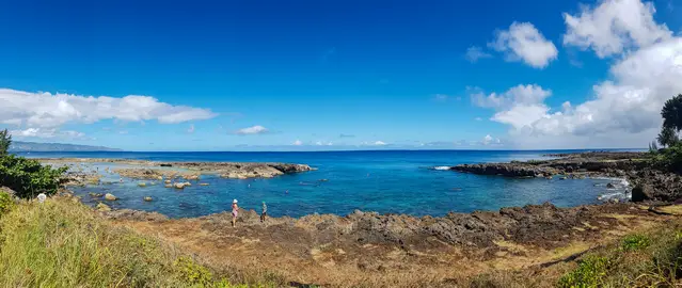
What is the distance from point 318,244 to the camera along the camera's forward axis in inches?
666

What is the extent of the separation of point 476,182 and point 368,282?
50174mm

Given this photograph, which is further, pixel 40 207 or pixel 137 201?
pixel 137 201

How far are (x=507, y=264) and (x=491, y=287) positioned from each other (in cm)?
744

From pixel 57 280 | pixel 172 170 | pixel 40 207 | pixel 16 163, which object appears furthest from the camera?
pixel 172 170

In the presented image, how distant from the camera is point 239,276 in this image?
835 cm

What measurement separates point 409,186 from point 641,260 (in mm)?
43469

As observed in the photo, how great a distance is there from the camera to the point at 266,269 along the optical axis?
427 inches

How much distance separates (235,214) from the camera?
20234 mm

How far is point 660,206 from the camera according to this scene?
2453 cm

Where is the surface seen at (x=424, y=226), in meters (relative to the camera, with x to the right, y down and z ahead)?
(4.85, 4.82, 19.52)

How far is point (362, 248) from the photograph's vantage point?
1667cm

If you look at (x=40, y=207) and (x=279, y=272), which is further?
(x=279, y=272)

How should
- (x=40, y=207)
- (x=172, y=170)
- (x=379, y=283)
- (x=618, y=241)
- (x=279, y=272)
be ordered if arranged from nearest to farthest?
(x=40, y=207)
(x=379, y=283)
(x=279, y=272)
(x=618, y=241)
(x=172, y=170)

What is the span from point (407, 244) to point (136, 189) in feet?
126

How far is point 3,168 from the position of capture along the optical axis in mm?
17703

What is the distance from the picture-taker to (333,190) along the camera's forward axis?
152 feet

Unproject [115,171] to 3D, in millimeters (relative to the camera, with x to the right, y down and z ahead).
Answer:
(-44337, 5358, 65938)

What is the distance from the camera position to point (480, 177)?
209 feet

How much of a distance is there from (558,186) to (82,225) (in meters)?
56.1

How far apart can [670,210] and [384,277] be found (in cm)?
2441

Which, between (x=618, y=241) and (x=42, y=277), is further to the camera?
(x=618, y=241)

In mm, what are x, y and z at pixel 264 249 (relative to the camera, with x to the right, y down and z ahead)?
(-3732, 5106, 16266)
